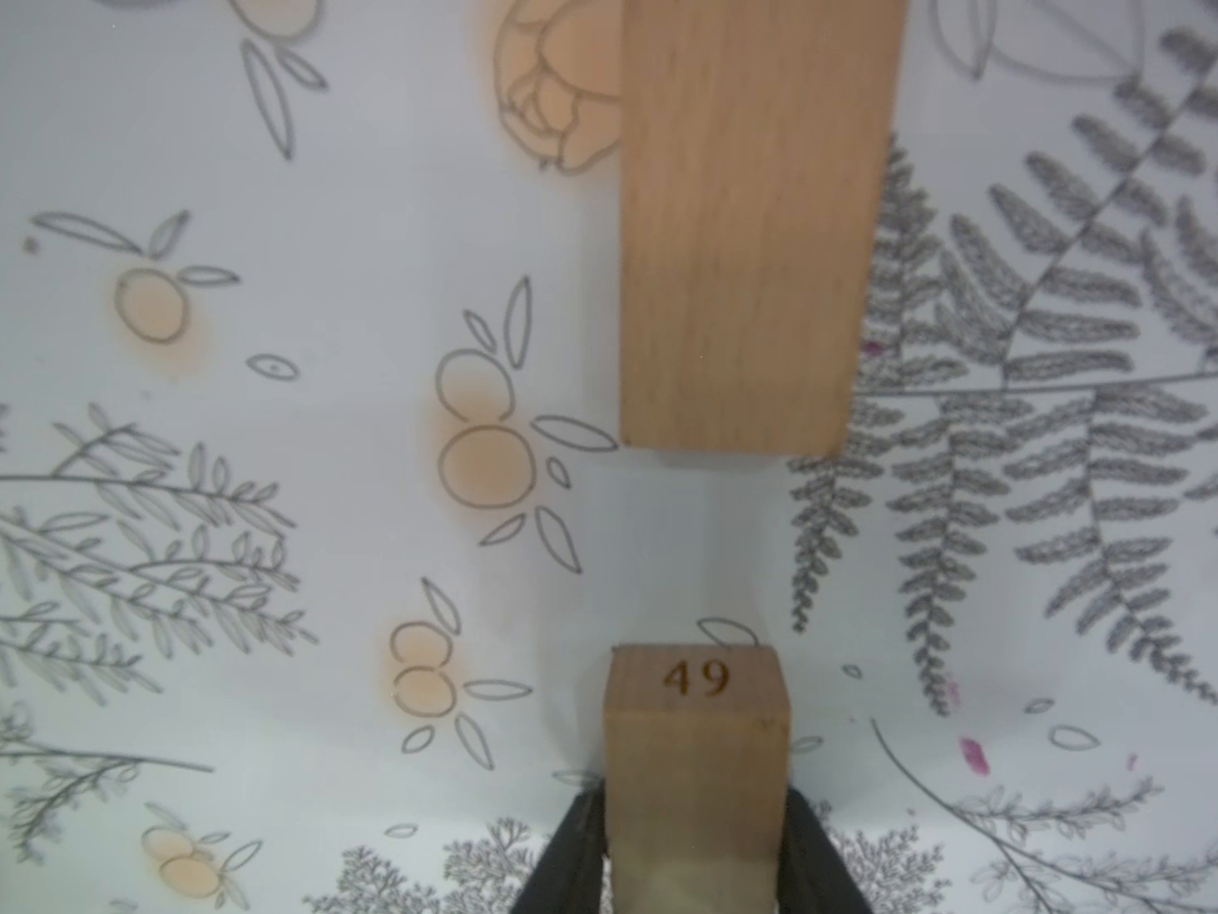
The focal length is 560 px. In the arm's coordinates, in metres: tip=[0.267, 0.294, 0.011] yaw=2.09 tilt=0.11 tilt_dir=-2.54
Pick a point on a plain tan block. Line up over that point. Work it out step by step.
Plain tan block: at (695, 734)
Where the gripper would land: (683, 821)
Error right in the picture ≈ 0.002 m
Error up in the picture ≈ 0.029 m
Picture right, in the arm's axes = (cos(yaw), sin(yaw)) = (cos(2.09), sin(2.09)) = (-0.496, 0.868)
Picture up, in the arm's axes = (-sin(yaw), cos(yaw)) = (-0.868, -0.496)
Move = error right · picture right + error up · picture up = 0.002 · (-0.496, 0.868) + 0.029 · (-0.868, -0.496) = (-0.026, -0.013) m
Target = tip + move = (0.267, 0.294) + (-0.026, -0.013) = (0.241, 0.281) m
Length of the move = √((-0.026)² + (-0.013)²) = 0.029 m
Lined up before the move (within 0.02 m)? 0.029 ≥ 0.02, so no
